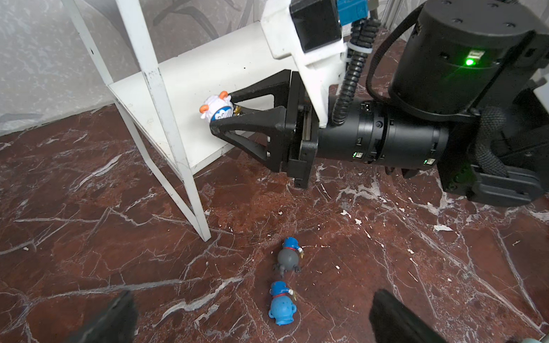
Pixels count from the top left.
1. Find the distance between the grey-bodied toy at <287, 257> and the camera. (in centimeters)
34.3 centimeters, roughly.
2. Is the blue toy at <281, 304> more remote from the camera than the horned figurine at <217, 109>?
Yep
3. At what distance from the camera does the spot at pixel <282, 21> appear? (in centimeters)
14.6 centimeters or so.
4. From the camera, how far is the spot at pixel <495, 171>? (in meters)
0.192 meters or so.
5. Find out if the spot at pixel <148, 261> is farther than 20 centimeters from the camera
Yep
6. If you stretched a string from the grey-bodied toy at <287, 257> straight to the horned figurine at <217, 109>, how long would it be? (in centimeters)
21.8 centimeters or so.
